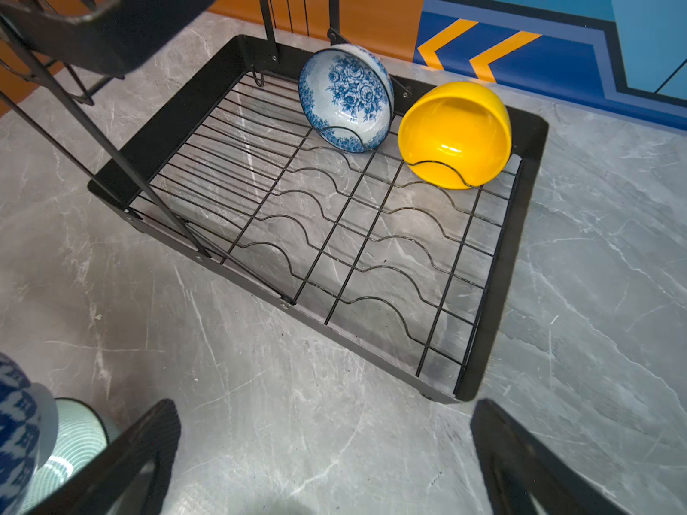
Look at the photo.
Q1. What's the depth of pixel column 119, row 393 in this frame? A rough figure will do. Say it as you would aloud.
A1. Eleven inches

Q2. Pixel column 4, row 32 and pixel column 525, row 24: distance? A rough figure will do. Say it as you would aloud.
A2. Twenty inches

Q3. For this image, determine the depth of pixel column 525, row 24. A rough figure will do. Say it as you would aloud.
A3. Fifteen inches

Q4. Where along the depth axis is pixel column 4, row 32, counting from the camera? A rough figure will do. Say it as you would aloud.
A4. Four inches

Q5. is pixel column 447, row 113 further away than 20 inches from cam
A5. No

